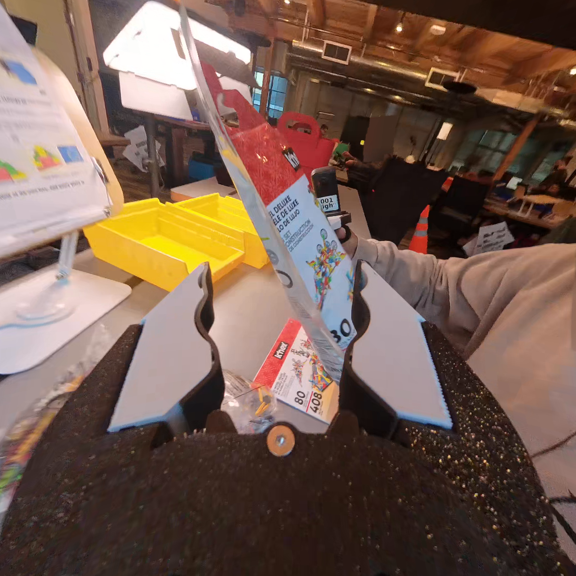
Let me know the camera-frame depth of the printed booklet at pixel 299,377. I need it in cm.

Maybe 41.9 cm.

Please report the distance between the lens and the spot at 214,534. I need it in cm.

Close to 4.0 cm.

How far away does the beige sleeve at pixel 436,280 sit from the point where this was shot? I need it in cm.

Its depth is about 51.9 cm.

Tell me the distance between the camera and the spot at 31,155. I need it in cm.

Approximately 32.2 cm.

